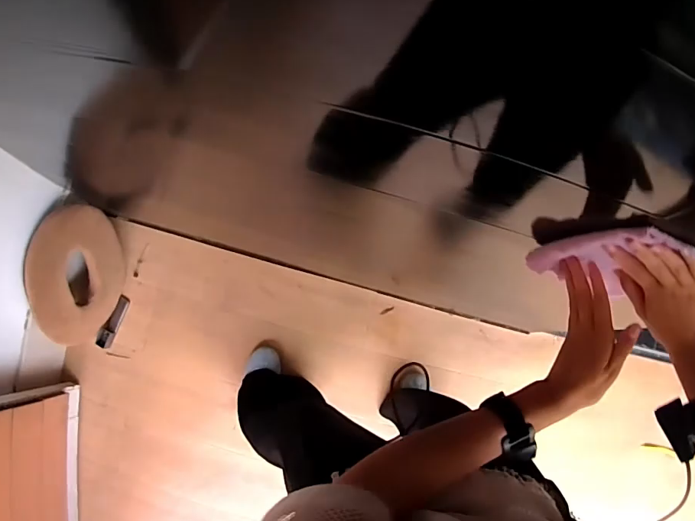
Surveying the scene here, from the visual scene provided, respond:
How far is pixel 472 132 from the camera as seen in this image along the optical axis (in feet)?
2.485

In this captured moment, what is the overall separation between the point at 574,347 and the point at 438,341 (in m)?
0.881

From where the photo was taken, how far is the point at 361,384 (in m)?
1.243

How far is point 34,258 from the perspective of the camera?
89.7 cm

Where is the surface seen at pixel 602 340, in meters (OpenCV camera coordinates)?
(0.249, 0.080, 0.409)

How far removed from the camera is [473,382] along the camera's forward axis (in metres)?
1.301

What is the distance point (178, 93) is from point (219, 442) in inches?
38.73

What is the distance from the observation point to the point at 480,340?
1318 mm

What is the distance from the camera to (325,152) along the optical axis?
122.4cm

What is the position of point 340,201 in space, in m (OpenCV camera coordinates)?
(-0.021, -0.162, 1.298)

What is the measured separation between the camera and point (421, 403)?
3.820 ft

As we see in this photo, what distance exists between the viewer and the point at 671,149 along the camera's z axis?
1.710 m

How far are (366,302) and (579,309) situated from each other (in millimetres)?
880

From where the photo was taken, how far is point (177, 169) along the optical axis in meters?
1.215

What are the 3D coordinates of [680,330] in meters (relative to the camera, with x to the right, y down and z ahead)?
(0.324, 0.070, 0.373)
